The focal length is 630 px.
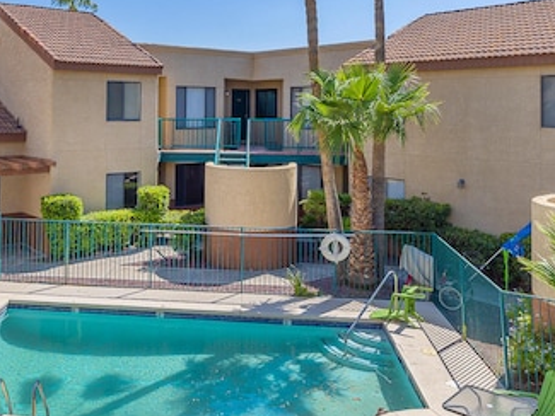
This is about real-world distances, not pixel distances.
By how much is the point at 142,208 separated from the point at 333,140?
8371 millimetres

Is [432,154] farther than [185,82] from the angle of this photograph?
No

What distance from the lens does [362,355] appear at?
45.7ft

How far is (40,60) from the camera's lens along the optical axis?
2107 centimetres

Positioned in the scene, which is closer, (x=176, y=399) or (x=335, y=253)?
(x=176, y=399)

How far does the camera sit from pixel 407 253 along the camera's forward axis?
57.7 ft

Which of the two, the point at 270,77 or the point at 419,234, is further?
the point at 270,77

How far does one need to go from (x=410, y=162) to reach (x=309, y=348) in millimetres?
9797

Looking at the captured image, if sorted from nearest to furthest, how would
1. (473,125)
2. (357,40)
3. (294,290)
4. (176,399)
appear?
(176,399) → (294,290) → (473,125) → (357,40)

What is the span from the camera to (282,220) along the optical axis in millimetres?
20000

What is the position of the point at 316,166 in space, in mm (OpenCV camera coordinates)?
(1551, -1746, 26606)

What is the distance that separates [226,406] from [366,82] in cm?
907

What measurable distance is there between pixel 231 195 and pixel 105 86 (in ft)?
22.3

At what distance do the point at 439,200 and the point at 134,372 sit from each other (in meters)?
12.4

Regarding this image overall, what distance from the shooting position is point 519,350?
11717 mm

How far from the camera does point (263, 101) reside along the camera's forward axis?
30951mm

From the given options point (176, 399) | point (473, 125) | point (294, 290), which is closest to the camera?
point (176, 399)

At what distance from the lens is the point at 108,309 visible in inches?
604

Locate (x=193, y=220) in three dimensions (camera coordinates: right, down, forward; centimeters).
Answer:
(-291, 44, 2164)

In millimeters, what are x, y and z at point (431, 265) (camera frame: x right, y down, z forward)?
(3961, 1487, 17456)

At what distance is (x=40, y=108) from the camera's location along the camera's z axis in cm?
2112

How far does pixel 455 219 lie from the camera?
2109 cm

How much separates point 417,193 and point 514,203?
3182mm
